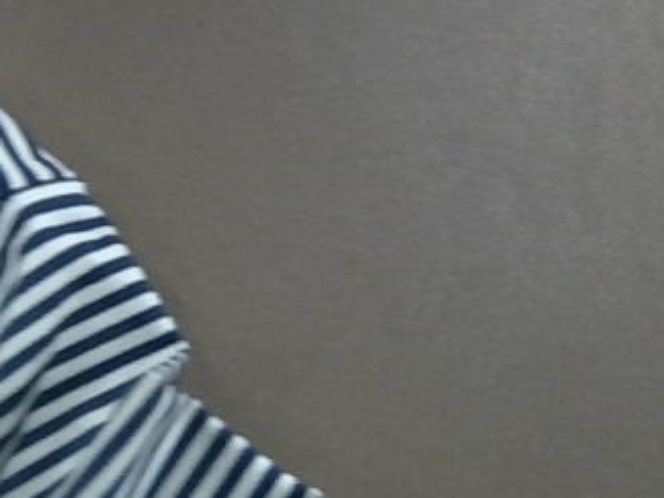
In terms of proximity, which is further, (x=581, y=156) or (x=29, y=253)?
(x=581, y=156)

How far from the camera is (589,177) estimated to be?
216 mm

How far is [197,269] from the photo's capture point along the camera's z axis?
0.206 m

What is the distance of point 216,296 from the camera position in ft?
0.673

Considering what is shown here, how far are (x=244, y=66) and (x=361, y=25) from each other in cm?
2.9

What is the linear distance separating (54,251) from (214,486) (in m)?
0.058

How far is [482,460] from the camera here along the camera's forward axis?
0.198 metres

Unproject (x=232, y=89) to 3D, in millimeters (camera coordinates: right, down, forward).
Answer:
(-23, -37, 218)

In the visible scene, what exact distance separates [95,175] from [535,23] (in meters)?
0.107

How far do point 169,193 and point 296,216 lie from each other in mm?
29

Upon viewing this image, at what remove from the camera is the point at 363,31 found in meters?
0.223

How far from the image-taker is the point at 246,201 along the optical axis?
0.693ft

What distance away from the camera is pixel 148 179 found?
0.695 feet

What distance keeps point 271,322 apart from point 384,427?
3.3cm

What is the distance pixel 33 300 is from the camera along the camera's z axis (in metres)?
0.187

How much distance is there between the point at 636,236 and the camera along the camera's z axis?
8.36 inches

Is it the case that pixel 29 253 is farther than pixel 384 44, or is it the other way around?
pixel 384 44

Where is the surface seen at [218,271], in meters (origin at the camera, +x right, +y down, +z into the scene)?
(-0.025, 0.005, 0.207)

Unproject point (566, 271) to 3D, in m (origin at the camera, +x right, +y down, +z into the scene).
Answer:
(0.050, 0.005, 0.210)

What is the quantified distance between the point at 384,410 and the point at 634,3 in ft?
0.365

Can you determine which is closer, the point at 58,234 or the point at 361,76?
the point at 58,234
